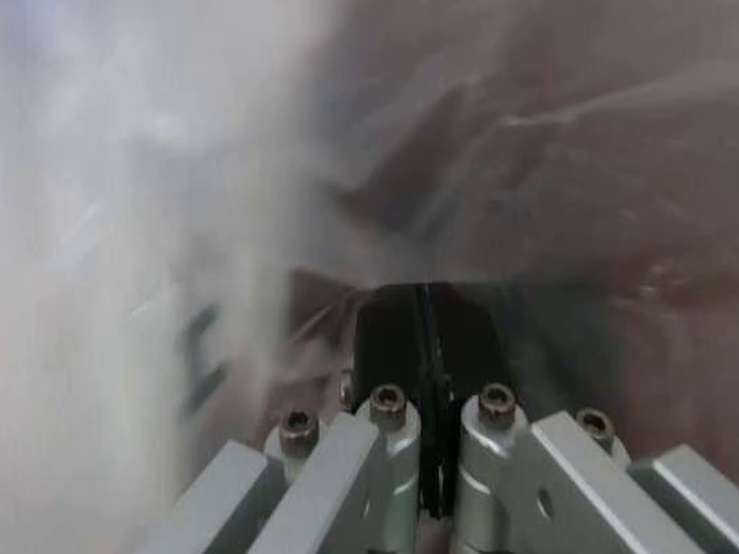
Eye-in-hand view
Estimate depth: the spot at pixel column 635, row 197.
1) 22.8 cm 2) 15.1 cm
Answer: 2) 15.1 cm
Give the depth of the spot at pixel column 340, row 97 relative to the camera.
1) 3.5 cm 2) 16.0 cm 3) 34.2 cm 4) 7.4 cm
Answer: 2) 16.0 cm
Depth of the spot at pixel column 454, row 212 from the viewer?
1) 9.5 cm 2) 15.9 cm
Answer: 2) 15.9 cm
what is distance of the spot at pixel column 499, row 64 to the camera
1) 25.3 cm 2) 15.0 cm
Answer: 2) 15.0 cm
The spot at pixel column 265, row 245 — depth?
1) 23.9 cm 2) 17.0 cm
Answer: 2) 17.0 cm
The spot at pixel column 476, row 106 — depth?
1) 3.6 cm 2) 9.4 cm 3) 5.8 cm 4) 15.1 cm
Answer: 4) 15.1 cm
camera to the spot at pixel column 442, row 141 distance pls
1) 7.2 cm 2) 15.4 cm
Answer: 2) 15.4 cm
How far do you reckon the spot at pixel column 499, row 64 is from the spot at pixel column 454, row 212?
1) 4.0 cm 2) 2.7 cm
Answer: 1) 4.0 cm
